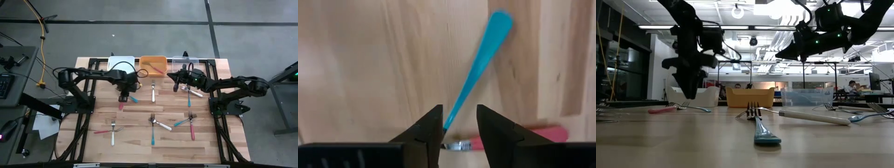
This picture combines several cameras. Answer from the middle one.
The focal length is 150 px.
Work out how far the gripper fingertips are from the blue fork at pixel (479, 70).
0.042m
